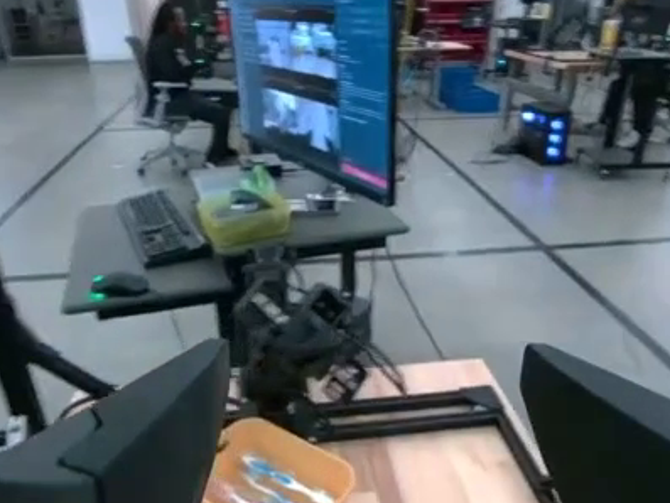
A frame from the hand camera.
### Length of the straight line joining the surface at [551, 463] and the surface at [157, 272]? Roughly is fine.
Approximately 1.3 m

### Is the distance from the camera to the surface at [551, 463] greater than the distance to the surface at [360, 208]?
No

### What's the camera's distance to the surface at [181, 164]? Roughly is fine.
Approximately 4.5 m

